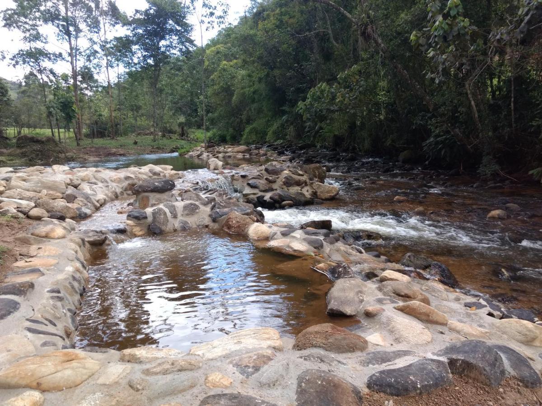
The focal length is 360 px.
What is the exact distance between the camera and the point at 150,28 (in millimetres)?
28453

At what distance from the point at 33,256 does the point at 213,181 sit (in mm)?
6469

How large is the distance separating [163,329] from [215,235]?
301 cm

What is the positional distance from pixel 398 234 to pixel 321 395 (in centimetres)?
532

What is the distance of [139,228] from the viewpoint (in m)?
6.08

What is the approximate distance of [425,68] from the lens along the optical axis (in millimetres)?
11812

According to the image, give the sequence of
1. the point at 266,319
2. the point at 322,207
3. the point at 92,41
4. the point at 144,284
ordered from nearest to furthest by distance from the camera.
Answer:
the point at 266,319
the point at 144,284
the point at 322,207
the point at 92,41

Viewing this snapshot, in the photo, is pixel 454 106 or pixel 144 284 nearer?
pixel 144 284

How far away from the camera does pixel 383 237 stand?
21.5 feet

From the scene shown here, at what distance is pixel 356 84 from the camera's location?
12344 mm

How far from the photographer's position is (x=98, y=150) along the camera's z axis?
2452cm

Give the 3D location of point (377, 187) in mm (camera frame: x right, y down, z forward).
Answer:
(3228, -459, 10984)

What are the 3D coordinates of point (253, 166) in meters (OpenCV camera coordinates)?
(-0.60, -1.25, 12.48)

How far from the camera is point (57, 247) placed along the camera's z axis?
14.3 ft

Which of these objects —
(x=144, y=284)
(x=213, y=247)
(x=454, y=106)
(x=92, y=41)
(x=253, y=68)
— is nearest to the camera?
(x=144, y=284)

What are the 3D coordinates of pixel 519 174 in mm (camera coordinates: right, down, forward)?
(7096, -806, 10328)

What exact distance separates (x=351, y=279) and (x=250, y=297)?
104 centimetres

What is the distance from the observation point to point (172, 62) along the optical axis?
94.3 feet

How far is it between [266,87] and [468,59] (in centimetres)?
1631

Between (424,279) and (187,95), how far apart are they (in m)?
34.2

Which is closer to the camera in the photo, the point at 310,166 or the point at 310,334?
the point at 310,334

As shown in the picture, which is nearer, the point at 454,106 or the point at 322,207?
the point at 322,207

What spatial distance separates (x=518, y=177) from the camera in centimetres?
1025
